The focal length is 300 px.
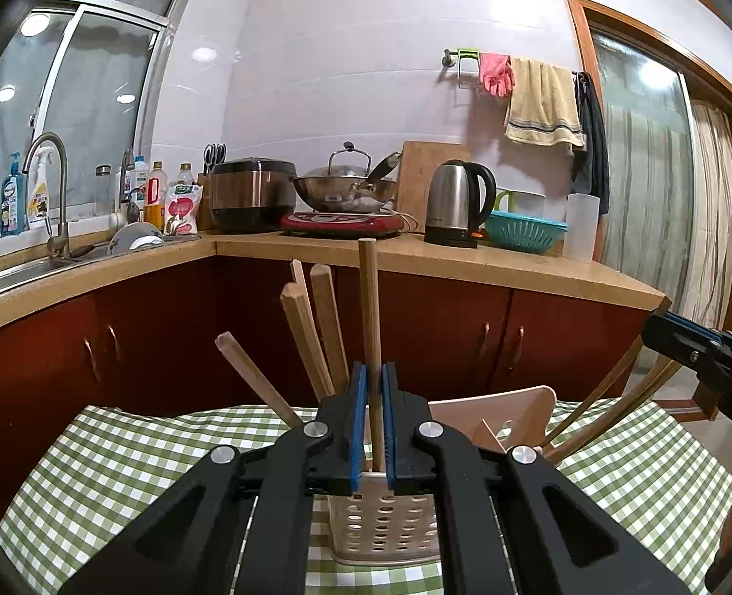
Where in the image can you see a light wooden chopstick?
(367, 300)

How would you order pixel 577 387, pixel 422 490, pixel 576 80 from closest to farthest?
1. pixel 422 490
2. pixel 577 387
3. pixel 576 80

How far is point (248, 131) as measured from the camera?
119.8 cm

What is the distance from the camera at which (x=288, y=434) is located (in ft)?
0.25

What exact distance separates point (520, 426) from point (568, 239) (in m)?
0.81

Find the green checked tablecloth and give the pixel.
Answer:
(132, 464)

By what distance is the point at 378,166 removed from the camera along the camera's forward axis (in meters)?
0.61

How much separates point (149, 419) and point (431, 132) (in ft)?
3.86

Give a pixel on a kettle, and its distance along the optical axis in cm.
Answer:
(459, 203), 70.6 cm

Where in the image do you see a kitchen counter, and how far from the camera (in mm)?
(471, 261), 540 mm

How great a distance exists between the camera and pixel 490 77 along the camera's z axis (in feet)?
2.46

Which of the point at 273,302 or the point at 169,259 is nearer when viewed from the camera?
the point at 169,259

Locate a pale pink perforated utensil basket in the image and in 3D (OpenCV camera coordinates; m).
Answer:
(384, 523), at (0.011, 0.151, 0.157)

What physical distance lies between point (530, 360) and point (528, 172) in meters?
0.74

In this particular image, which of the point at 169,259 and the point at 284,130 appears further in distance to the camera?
the point at 284,130

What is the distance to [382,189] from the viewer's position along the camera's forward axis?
785mm

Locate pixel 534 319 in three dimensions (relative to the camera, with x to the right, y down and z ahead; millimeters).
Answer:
(337, 43, 528)

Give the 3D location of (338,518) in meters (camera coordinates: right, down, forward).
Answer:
(-0.019, 0.145, 0.157)

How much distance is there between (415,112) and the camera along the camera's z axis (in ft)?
3.21

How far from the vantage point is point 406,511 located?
0.15 metres

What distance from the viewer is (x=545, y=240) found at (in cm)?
73.7

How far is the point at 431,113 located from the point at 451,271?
0.78m
